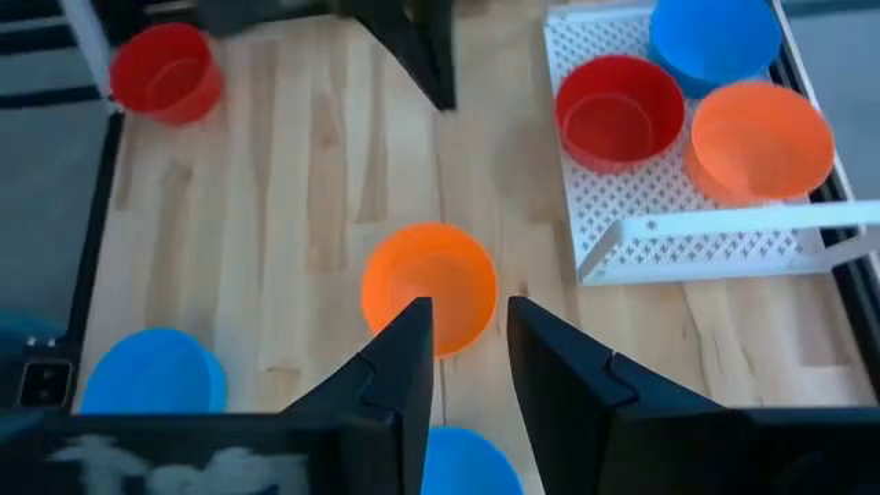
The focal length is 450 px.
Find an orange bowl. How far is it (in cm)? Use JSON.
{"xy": [429, 286], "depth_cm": 43.1}
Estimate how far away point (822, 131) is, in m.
0.392
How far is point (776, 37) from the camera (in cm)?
42.4
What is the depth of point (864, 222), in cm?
27.7
